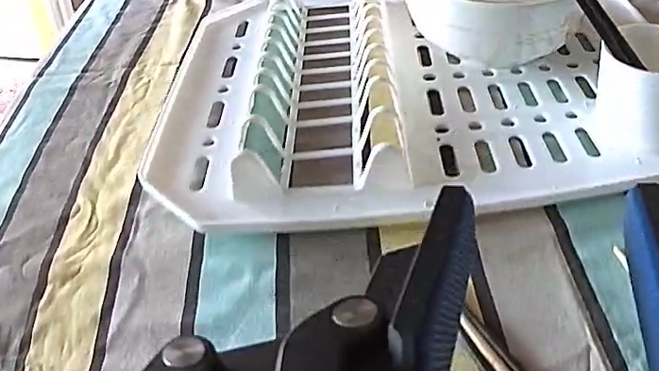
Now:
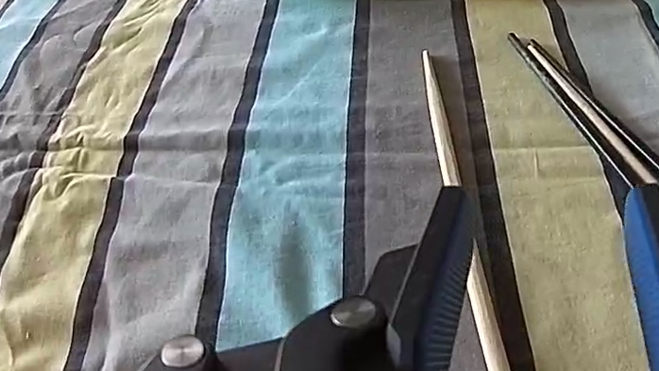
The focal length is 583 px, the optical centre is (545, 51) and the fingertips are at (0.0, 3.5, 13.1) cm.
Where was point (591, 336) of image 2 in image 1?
out of view
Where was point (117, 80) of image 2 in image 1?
[68, 327]
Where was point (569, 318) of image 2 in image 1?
out of view
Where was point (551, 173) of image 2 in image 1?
out of view
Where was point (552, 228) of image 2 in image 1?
out of view
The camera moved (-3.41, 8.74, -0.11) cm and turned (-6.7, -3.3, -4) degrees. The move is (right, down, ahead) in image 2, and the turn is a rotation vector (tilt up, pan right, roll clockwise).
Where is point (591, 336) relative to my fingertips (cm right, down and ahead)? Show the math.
Match in image 1: out of view, so can't triangulate
Depth by eye ≈ 17.2 cm
Right of the camera ≈ 1.5 cm
Down from the camera ≈ 9.2 cm
From the fingertips = (right, down, depth) − fingertips = (1.5, 9.2, 17.2) − (0.0, 3.5, 13.1) = (1.5, 5.7, 4.1) cm
Between the fingers? no
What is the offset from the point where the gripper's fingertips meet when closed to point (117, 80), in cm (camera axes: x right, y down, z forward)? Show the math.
Match in image 1: (68, 327)
Lens distortion: too large to triangulate
Depth by eye ≈ 22.8 cm
Right of the camera ≈ -20.9 cm
Down from the camera ≈ 1.4 cm
From the fingertips = (right, down, depth) − fingertips = (-20.9, 1.4, 22.8) − (0.0, 3.5, 13.1) = (-20.9, -2.1, 9.7) cm
Between the fingers? no
